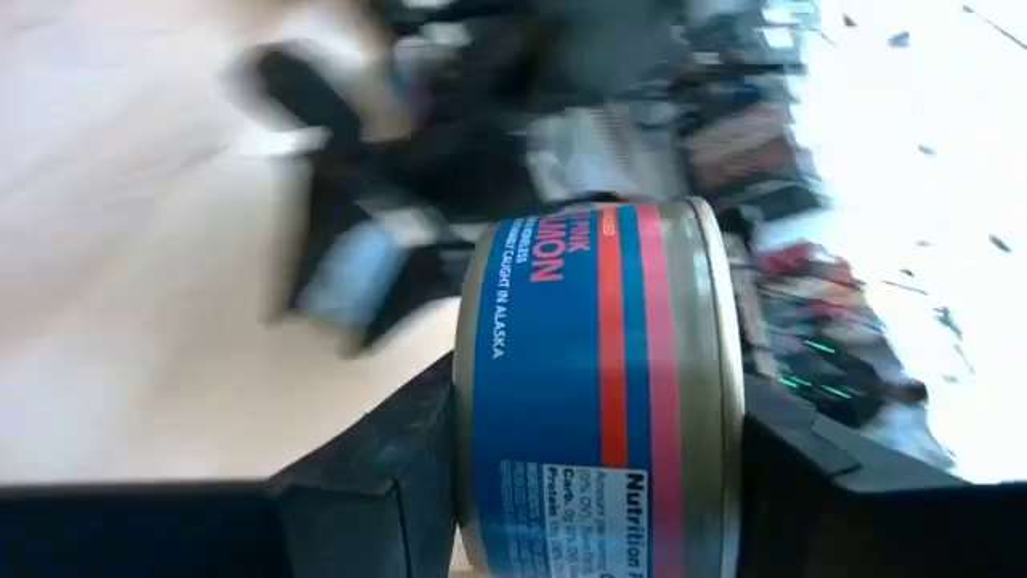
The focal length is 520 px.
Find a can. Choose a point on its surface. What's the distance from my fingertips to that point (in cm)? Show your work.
Where the fingertips would meet: pixel (562, 375), depth ≈ 10.9 cm
Can: pixel (597, 363), depth ≈ 8.0 cm
Forward = object depth - fingertip depth = 8.0 - 10.9 = -2.9 cm
Right of the fingertips ≈ 0.3 cm
Down from the fingertips ≈ -0.7 cm
Distance = sqrt(forward^2 + right^2 + down^2) = sqrt((-2.9)^2 + 0.3^2 + (-0.7)^2) = 3.0 cm
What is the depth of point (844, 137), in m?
2.125
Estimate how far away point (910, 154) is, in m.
2.151
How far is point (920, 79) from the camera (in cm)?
203.1
